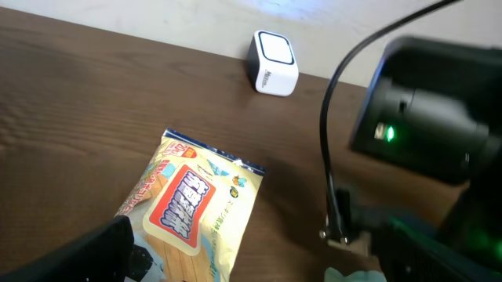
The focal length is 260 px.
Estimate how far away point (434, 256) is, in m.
0.067
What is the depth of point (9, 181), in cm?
23.3
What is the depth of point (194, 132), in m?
0.366
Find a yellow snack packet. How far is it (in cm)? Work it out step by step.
Position in the image: (187, 207)
Edges: (132, 190), (242, 235)
Size in the image = sqrt((242 - 132)**2 + (235 - 190)**2) = 119 px
True size ~ 11.1 cm
Distance from the camera = focal length * true size / size in the image = 260 * 11.1 / 119 = 24.3 cm
